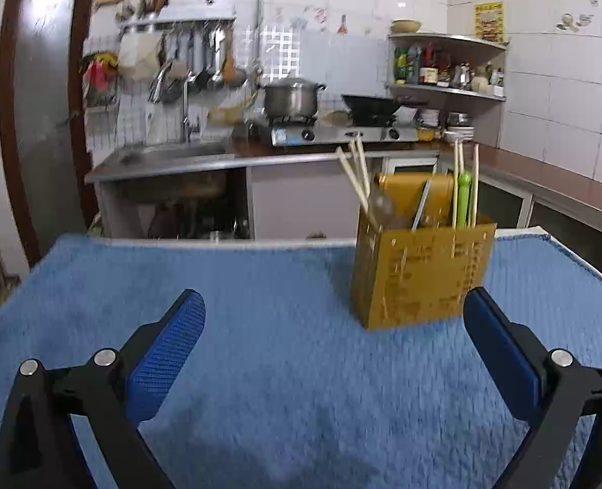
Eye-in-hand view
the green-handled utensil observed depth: 36.2 cm
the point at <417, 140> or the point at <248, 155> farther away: the point at <417, 140>
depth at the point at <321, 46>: 149.3 cm
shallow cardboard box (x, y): not visible
